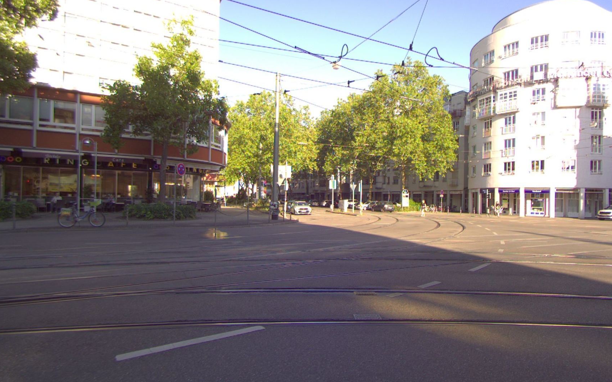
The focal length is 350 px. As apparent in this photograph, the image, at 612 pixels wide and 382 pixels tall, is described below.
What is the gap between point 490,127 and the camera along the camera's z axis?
1790 inches

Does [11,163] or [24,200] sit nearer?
[24,200]

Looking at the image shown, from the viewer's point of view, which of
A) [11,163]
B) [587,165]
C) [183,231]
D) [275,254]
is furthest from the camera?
[587,165]

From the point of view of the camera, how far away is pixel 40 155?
915 inches

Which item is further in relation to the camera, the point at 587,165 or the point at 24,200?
the point at 587,165

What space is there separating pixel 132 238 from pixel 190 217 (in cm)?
1047

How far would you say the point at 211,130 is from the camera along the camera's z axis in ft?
98.7

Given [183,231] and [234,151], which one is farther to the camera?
[234,151]

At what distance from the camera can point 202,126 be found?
964 inches

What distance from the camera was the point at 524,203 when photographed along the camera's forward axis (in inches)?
1749

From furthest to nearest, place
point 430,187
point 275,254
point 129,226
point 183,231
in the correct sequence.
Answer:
1. point 430,187
2. point 129,226
3. point 183,231
4. point 275,254

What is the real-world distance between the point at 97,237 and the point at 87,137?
15201 mm

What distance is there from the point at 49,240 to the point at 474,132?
163ft

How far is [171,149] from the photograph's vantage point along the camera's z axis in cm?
2671

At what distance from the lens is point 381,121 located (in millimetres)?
52213

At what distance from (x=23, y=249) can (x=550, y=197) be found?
47.7 meters

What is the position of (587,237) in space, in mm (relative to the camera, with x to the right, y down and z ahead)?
(11586, 1844, 14175)

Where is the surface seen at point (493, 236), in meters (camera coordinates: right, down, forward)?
(7.45, 1.76, 13.79)

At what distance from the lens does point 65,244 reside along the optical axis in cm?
998

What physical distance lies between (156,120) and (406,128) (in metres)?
32.3

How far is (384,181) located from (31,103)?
6521 centimetres

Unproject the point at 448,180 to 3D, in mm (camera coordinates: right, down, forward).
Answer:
(24451, -1725, 59935)

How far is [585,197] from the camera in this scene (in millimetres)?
44056
